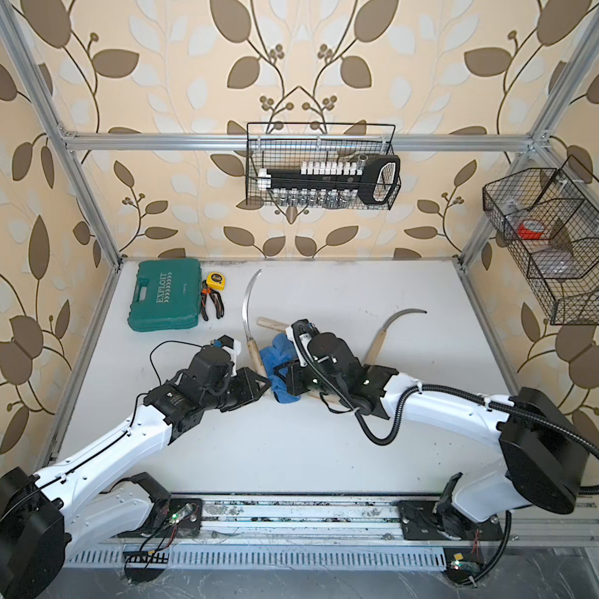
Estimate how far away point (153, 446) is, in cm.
54.3
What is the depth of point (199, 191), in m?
1.07
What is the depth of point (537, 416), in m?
0.43
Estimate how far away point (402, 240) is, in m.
1.20
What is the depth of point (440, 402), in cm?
52.6
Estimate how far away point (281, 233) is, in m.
1.18
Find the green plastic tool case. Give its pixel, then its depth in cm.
(166, 293), 107.5 cm
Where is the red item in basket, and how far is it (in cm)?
(523, 232), 82.8 cm
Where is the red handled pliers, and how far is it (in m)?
(205, 290), 1.135 m
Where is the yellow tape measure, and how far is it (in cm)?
(215, 280), 114.6 cm
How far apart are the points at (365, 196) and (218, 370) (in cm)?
55.0
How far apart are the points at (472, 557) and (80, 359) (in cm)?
104.9
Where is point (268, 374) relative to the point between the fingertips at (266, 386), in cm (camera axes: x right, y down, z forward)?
0.5, -2.4, 0.5
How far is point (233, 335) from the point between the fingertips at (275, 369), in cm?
13.2
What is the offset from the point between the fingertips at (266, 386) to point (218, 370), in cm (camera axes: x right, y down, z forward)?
-8.1, -6.9, -17.3
